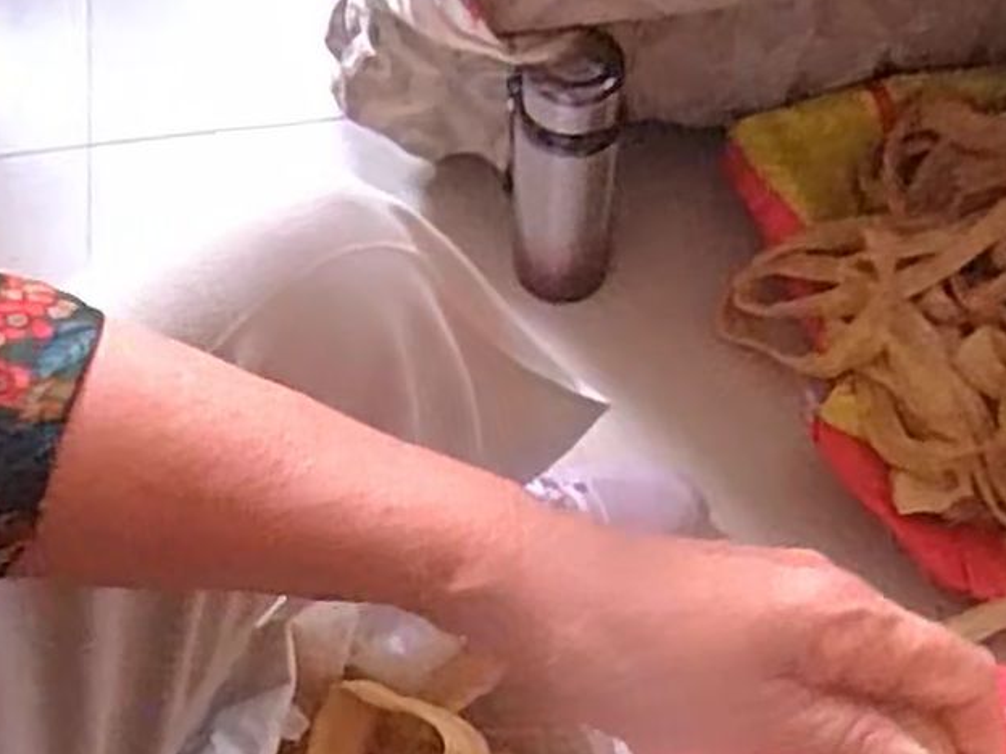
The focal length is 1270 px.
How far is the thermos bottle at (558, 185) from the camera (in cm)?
85.6
